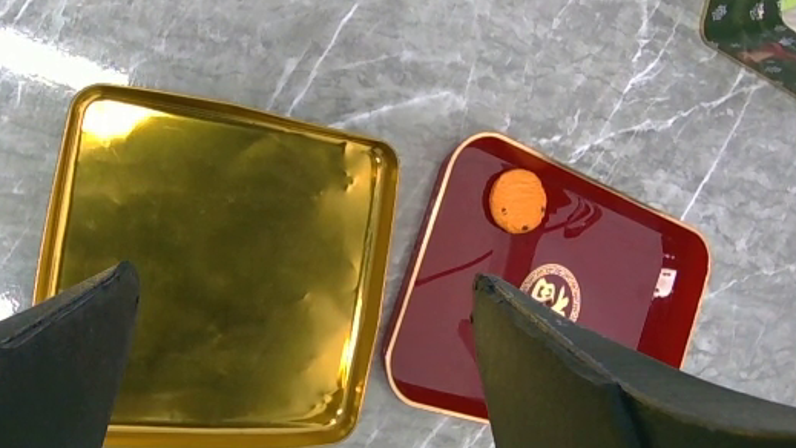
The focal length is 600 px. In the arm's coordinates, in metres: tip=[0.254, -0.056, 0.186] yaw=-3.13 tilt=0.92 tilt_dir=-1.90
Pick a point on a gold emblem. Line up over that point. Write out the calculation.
Gold emblem: at (551, 284)
Going straight down, the gripper lands at: (181, 234)
Offset right in the image ≈ 0.244 m
Offset up in the image ≈ -0.038 m
Image right, in the arm's axes = (cos(yaw), sin(yaw)) = (cos(-3.13), sin(-3.13)) = (-1.000, -0.012)
Image up, in the arm's axes = (-sin(yaw), cos(yaw)) = (0.012, -1.000)
Move = offset right * image right + offset up * image up = 0.244 * (-1.000, -0.012) + (-0.038) * (0.012, -1.000) = (-0.244, 0.035) m
New position = tip + move = (0.254, -0.056) + (-0.244, 0.035) = (0.010, -0.021) m
Distance to move = sqrt((-0.244)^2 + 0.035^2) = 0.246 m
Lined up before the move (within 0.02 m)? 0.246 >= 0.02, so no
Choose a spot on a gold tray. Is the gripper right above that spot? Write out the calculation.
Gold tray: at (252, 217)
Going straight down, the gripper lands at: (181, 234)
Offset right in the image ≈ 0.038 m
Offset up in the image ≈ 0.009 m
Image right, in the arm's axes = (cos(yaw), sin(yaw)) = (cos(-3.13), sin(-3.13)) = (-1.000, -0.012)
Image up, in the arm's axes = (-sin(yaw), cos(yaw)) = (0.012, -1.000)
Move = offset right * image right + offset up * image up = 0.038 * (-1.000, -0.012) + 0.009 * (0.012, -1.000) = (-0.038, -0.009) m
New position = tip + move = (0.254, -0.056) + (-0.038, -0.009) = (0.216, -0.065) m
Distance to move = sqrt((-0.038)^2 + (-0.009)^2) = 0.039 m
Lined up (within 0.02 m)? 0.039 >= 0.02, so no
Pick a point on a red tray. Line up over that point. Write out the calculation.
Red tray: at (615, 266)
Going straight down, the gripper lands at: (181, 234)
Offset right in the image ≈ 0.301 m
Offset up in the image ≈ -0.027 m
Image right, in the arm's axes = (cos(yaw), sin(yaw)) = (cos(-3.13), sin(-3.13)) = (-1.000, -0.012)
Image up, in the arm's axes = (-sin(yaw), cos(yaw)) = (0.012, -1.000)
Move = offset right * image right + offset up * image up = 0.301 * (-1.000, -0.012) + (-0.027) * (0.012, -1.000) = (-0.301, 0.023) m
New position = tip + move = (0.254, -0.056) + (-0.301, 0.023) = (-0.047, -0.033) m
Distance to move = sqrt((-0.301)^2 + 0.023^2) = 0.302 m
Lined up before the move (within 0.02 m)? 0.302 >= 0.02, so no
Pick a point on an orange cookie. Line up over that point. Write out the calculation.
Orange cookie: at (517, 201)
Going straight down, the gripper lands at: (181, 234)
Offset right in the image ≈ 0.206 m
Offset up in the image ≈ 0.018 m
Image right, in the arm's axes = (cos(yaw), sin(yaw)) = (cos(-3.13), sin(-3.13)) = (-1.000, -0.012)
Image up, in the arm's axes = (-sin(yaw), cos(yaw)) = (0.012, -1.000)
Move = offset right * image right + offset up * image up = 0.206 * (-1.000, -0.012) + 0.018 * (0.012, -1.000) = (-0.206, -0.020) m
New position = tip + move = (0.254, -0.056) + (-0.206, -0.020) = (0.048, -0.076) m
Distance to move = sqrt((-0.206)^2 + (-0.020)^2) = 0.207 m
Lined up before the move (within 0.02 m)? 0.207 >= 0.02, so no
